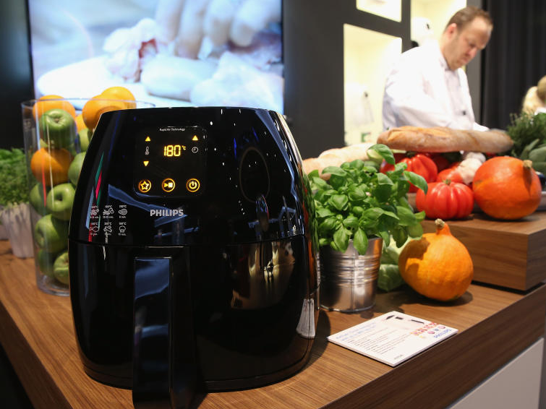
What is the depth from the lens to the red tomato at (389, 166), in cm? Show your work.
Opposite edges: (380, 172), (403, 153)
True span across the view ~ 6.7 cm
Span in the image = sqrt((403 - 380)**2 + (172 - 153)**2) = 30 px
Focal length ~ 440 px
Depth = focal length * true span / span in the image = 440 * 6.7 / 30 = 98.3 cm
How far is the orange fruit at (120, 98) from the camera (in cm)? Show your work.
Opposite edges: (100, 94), (136, 103)
True span across the view ~ 5.6 cm
Span in the image = sqrt((136 - 100)**2 + (103 - 94)**2) = 37 px
Depth = focal length * true span / span in the image = 440 * 5.6 / 37 = 66.6 cm
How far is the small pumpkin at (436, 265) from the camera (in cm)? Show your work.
Opposite edges: (411, 239), (458, 298)
True span across the view ~ 11.1 cm
Span in the image = sqrt((458 - 411)**2 + (298 - 239)**2) = 75 px
Depth = focal length * true span / span in the image = 440 * 11.1 / 75 = 65.1 cm
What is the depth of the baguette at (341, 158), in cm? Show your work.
Opposite edges: (303, 167), (373, 144)
True span across the view ~ 18.3 cm
Span in the image = sqrt((373 - 303)**2 + (167 - 144)**2) = 74 px
Depth = focal length * true span / span in the image = 440 * 18.3 / 74 = 108.8 cm
